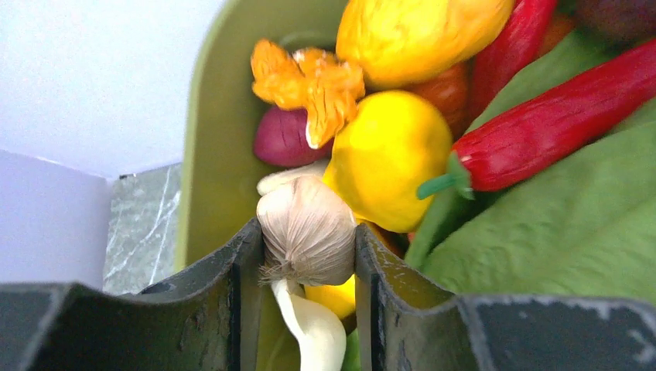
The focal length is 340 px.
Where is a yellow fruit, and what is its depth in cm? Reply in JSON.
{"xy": [406, 38], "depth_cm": 15.1}
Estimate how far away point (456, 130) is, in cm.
19.4
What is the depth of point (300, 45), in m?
0.209
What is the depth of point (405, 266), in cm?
9.4
